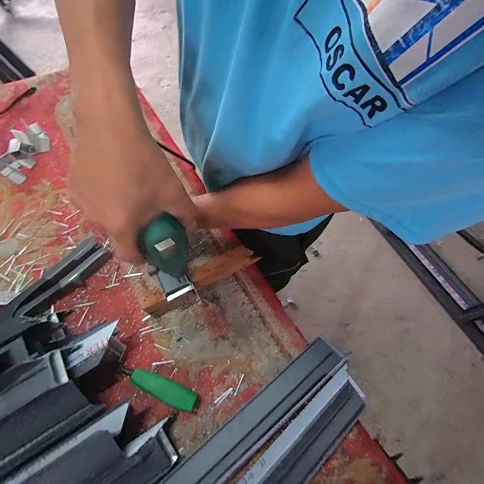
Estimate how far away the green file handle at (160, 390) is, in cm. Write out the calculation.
Edges: (131, 373), (196, 405)
Physical size: about 11.5 cm
Size in the image = sqrt((196 - 131)^2 + (405 - 373)^2) = 72 px
Focal length: about 270 px
Distance from the camera = focal length * physical size / size in the image = 270 * 11.5 / 72 = 43.1 cm
